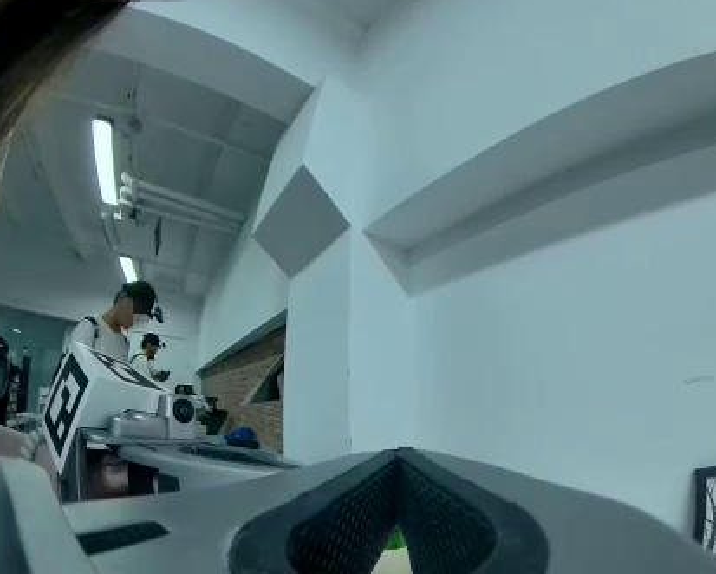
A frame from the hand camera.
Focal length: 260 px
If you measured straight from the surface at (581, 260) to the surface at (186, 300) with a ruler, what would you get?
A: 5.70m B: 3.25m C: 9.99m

A

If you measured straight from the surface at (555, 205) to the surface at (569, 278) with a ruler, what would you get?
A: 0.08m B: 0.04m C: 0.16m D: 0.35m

C

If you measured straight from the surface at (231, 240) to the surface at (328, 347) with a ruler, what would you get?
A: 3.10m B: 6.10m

A

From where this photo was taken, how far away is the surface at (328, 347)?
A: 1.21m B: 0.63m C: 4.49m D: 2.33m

B

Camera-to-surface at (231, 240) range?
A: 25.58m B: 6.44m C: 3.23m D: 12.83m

C

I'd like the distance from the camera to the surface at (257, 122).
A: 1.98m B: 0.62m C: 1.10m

A

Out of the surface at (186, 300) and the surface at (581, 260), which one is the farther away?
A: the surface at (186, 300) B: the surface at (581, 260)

A

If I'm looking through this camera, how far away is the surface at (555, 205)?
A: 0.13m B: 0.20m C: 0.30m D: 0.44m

D

